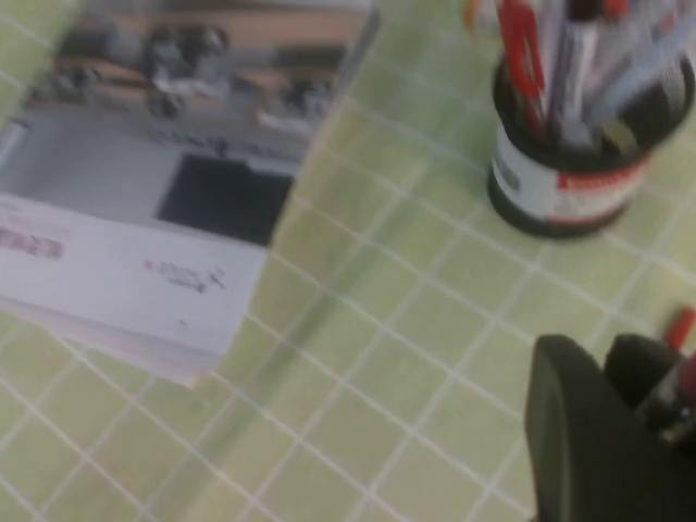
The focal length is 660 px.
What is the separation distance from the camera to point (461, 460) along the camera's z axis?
1.138 ft

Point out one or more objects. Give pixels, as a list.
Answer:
- black mesh pen holder (560, 184)

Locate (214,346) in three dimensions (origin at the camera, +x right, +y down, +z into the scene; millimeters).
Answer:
(-69, 44, 367)

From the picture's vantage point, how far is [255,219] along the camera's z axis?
39.2cm

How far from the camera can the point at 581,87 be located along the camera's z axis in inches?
11.66

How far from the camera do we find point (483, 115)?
0.428 meters

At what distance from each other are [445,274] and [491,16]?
190mm

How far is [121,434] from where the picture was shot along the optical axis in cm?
38.1

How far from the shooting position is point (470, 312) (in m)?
0.377

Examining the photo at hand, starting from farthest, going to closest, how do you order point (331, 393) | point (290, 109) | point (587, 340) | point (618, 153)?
point (290, 109) > point (587, 340) > point (618, 153) > point (331, 393)

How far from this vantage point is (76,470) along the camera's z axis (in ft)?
1.236

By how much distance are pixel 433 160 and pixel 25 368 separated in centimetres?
28.5

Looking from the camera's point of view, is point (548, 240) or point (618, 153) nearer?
point (618, 153)

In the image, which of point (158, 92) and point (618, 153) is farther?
point (158, 92)

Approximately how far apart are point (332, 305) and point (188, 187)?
11.5 cm

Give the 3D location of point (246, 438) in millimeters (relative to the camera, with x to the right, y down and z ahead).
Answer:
(-52, 96, 369)

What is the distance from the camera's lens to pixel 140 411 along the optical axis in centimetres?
38.4

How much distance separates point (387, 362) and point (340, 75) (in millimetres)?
197
